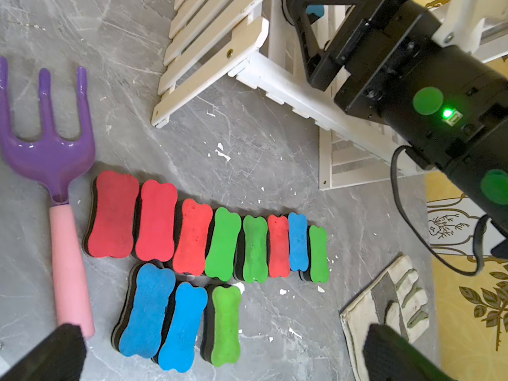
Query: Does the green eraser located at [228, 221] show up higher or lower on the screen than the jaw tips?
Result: The green eraser located at [228, 221] is higher in the frame.
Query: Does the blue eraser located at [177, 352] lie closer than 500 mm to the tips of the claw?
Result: Yes
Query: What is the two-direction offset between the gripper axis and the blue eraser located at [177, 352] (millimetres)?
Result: To line the gripper up with the blue eraser located at [177, 352] in its own frame, it should move 39 mm left and 182 mm down.
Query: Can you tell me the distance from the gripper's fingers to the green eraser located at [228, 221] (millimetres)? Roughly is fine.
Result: The green eraser located at [228, 221] is 248 mm away.
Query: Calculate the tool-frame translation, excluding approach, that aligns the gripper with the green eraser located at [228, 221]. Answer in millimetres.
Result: The in-plane displacement from the gripper axis to the green eraser located at [228, 221] amounts to 11 mm right and 114 mm down.
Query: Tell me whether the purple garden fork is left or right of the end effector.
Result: Left for the purple garden fork.
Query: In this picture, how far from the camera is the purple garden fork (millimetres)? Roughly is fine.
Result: About 256 mm.
